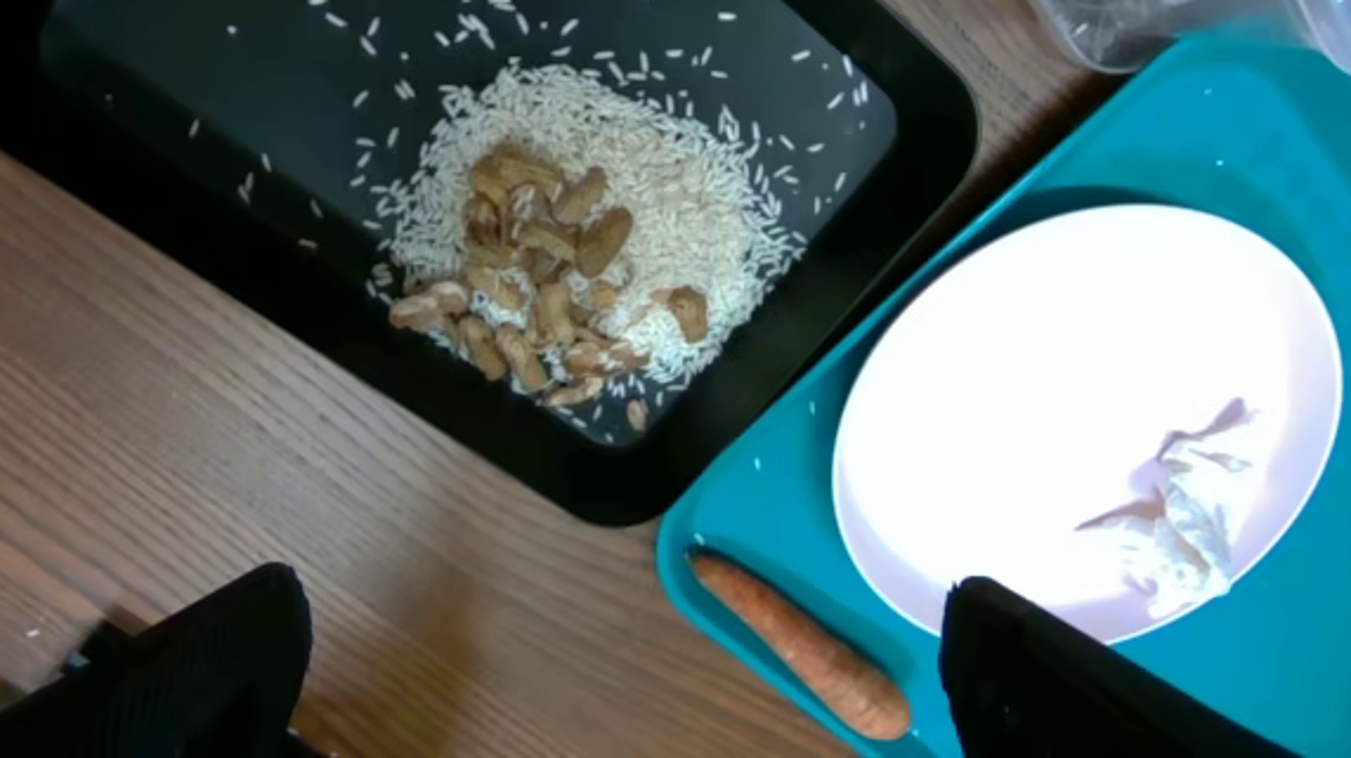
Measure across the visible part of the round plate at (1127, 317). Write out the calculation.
Physical span: about 18.5 cm
Edges: (847, 408), (1333, 434)
Span in the image = sqrt((1333 - 847)^2 + (434 - 408)^2) = 487 px
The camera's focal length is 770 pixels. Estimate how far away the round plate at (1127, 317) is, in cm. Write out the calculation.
Depth = focal length * physical span / span in the image = 770 * 18.5 / 487 = 29.3 cm
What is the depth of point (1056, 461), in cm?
30.3
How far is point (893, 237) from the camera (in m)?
0.27
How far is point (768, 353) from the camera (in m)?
0.28
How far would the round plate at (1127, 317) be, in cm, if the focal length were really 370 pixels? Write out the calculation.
Depth = focal length * physical span / span in the image = 370 * 18.5 / 487 = 14.1 cm
